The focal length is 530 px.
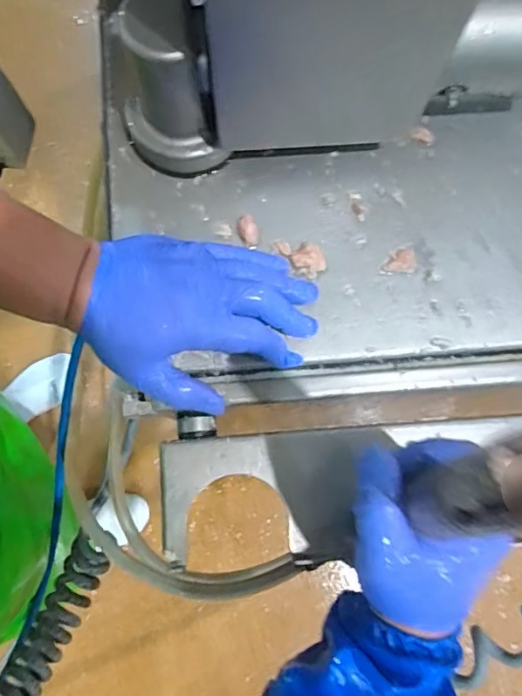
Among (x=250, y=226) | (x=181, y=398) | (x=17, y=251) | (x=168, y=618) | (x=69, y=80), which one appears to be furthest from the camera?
(x=69, y=80)

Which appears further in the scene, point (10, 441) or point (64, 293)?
point (10, 441)

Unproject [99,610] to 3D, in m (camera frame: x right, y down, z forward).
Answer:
(-0.344, 0.560, 1.126)

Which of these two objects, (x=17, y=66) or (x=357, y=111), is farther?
(x=17, y=66)

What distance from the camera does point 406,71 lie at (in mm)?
341

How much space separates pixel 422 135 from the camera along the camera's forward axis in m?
0.42

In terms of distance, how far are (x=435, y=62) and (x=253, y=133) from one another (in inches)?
4.92

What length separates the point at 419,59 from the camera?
33.5cm

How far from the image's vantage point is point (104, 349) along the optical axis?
1.137 feet

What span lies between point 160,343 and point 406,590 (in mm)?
201

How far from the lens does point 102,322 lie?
0.34 meters

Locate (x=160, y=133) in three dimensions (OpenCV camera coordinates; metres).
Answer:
(-0.072, -0.152, 0.377)

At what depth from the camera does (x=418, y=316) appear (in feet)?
1.30

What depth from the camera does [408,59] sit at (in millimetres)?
336

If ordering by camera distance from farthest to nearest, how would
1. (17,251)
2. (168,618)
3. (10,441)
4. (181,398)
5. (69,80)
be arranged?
(69,80) → (168,618) → (10,441) → (181,398) → (17,251)

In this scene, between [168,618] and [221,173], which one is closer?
[221,173]

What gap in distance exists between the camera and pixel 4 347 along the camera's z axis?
1258 millimetres

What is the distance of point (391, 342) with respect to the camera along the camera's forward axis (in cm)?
39.2

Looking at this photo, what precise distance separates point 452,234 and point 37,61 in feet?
4.72

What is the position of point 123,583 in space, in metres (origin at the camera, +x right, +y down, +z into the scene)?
(-0.294, 0.503, 1.133)

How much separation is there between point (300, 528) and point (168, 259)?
0.21 meters

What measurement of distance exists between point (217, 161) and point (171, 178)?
3.8cm

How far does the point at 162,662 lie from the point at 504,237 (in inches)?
47.19
